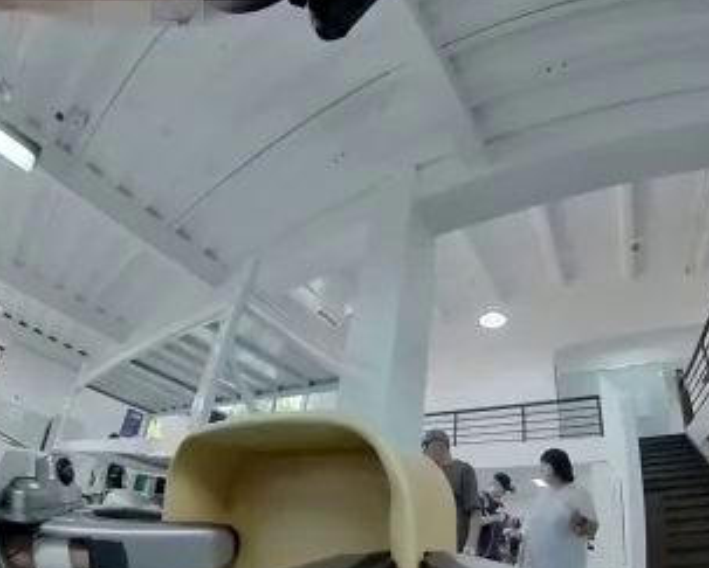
What's the depth of the container @ (293, 499) in this frame?
1: 0.10 meters
2: 0.04 meters
3: 0.16 meters
4: 0.07 meters
3
Is the separation between point (279, 78) and the camera under 2.2 meters?
1: No
2: Yes
2
Guess how far point (157, 251) is from the lens.
1: 2.25 meters
2: 0.52 meters
3: 1.08 meters
1
